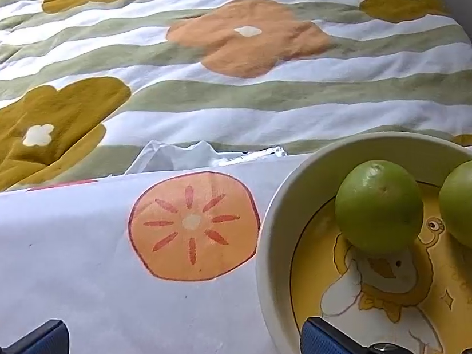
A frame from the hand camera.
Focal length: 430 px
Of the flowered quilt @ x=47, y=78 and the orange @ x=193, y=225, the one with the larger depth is the flowered quilt.
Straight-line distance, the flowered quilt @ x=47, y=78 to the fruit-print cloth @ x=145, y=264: 58.6 centimetres.
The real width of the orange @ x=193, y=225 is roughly 8.2 centimetres.
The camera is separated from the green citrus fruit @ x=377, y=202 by 21.0 centimetres.
